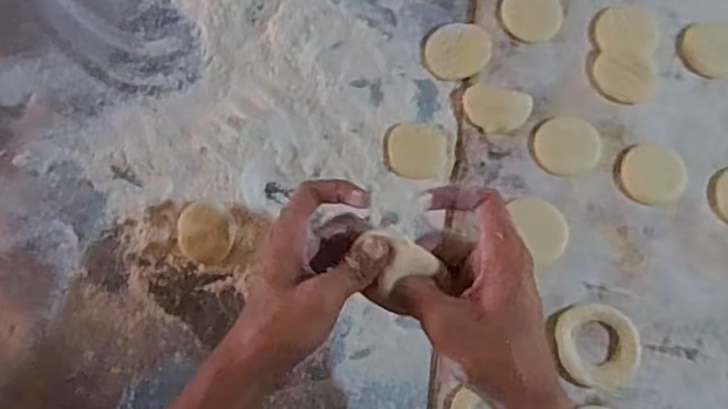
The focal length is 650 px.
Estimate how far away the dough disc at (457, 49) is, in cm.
56.8
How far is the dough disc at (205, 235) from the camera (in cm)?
53.4
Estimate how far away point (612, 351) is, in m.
0.49
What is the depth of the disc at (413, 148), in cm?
55.5
